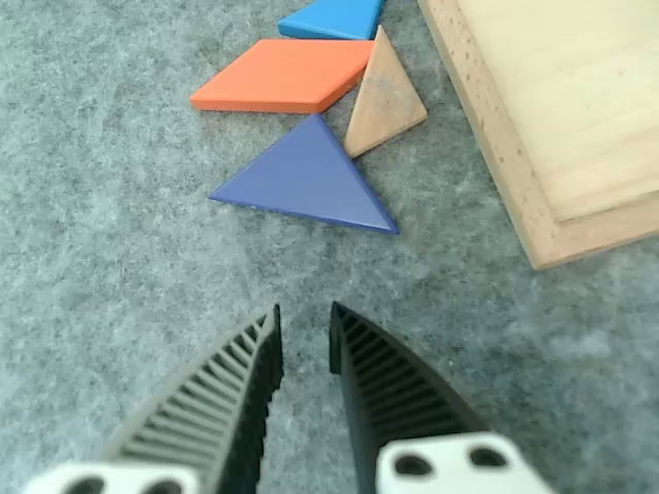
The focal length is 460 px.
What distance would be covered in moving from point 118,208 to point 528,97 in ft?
0.50

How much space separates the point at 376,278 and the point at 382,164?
0.133 feet

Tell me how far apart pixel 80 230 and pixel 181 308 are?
0.05 metres

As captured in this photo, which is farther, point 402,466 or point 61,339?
point 61,339

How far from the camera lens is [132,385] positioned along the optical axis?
0.16m

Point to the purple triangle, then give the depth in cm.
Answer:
[306, 185], 15.5 cm

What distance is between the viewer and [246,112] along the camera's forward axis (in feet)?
0.58

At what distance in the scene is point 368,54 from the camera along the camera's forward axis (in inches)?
6.52

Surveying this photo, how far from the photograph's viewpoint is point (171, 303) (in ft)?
0.54

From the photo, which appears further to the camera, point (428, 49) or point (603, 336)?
point (428, 49)

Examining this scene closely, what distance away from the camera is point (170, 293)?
164mm

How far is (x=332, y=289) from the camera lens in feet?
0.51

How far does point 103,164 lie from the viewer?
18.2cm

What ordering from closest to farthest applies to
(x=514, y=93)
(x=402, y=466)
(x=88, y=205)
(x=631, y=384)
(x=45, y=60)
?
(x=402, y=466), (x=631, y=384), (x=514, y=93), (x=88, y=205), (x=45, y=60)

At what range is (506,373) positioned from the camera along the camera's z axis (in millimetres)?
141

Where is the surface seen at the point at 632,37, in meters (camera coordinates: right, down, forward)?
(0.102, -0.071, 0.155)

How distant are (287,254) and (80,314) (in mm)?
78

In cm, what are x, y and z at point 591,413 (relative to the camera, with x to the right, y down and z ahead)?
(7.6, 4.7, 13.5)
